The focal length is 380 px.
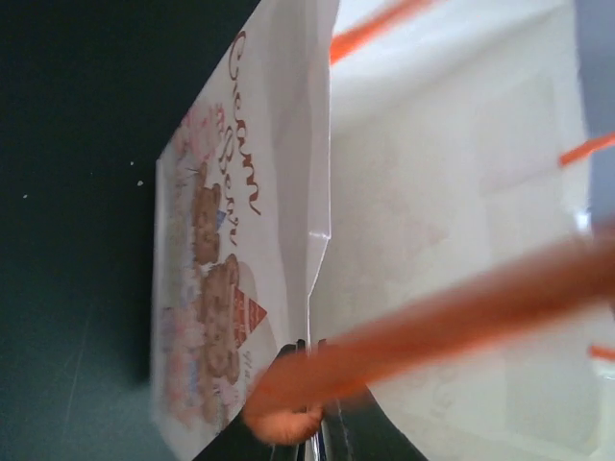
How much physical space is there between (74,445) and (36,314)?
10.6cm

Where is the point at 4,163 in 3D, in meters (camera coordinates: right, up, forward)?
(-0.217, 0.050, 0.266)

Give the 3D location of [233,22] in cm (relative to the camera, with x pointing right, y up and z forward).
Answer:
(-7.4, 20.9, 37.2)

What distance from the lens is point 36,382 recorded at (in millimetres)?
275

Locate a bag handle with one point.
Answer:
[434,317]

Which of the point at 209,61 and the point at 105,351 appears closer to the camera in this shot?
the point at 105,351

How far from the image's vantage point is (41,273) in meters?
0.278

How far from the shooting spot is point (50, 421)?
27.9cm

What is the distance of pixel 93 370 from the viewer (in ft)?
0.971

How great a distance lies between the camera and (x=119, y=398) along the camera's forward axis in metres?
0.307

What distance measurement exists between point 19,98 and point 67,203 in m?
0.081

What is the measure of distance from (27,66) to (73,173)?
81mm

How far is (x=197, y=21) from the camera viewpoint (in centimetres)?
35.0

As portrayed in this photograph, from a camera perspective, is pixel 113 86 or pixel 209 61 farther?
pixel 209 61

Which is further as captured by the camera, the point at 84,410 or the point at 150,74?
the point at 150,74

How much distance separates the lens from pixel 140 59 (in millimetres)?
321

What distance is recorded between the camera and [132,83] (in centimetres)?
31.6

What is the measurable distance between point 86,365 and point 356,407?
30.4 cm
